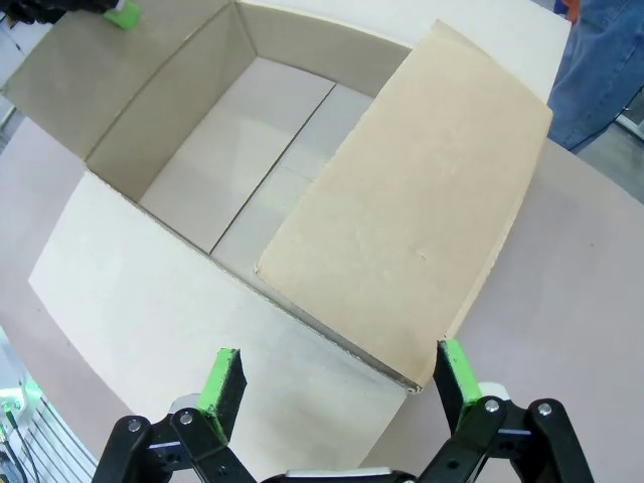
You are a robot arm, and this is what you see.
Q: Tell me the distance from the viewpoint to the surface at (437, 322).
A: 0.21 m
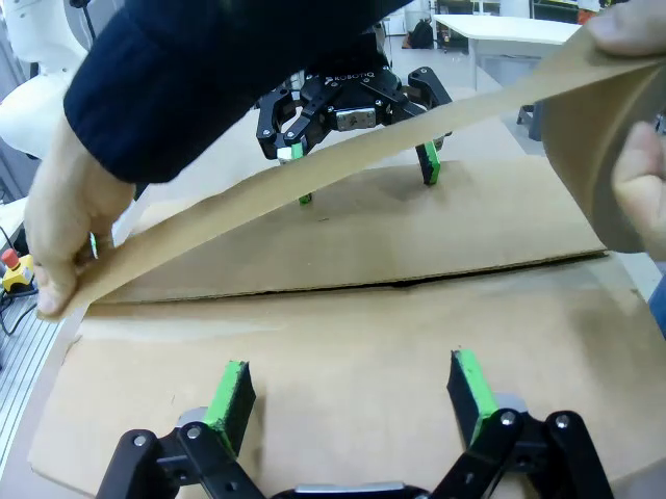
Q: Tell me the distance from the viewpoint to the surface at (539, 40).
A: 1.05 m
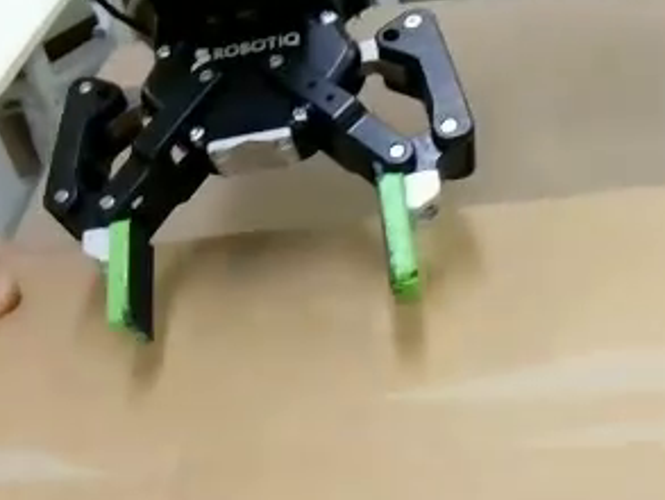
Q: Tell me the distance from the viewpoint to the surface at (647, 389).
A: 0.24 m
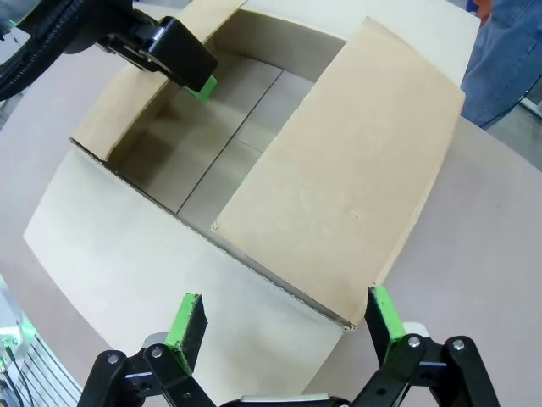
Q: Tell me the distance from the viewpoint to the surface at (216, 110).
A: 0.39 m
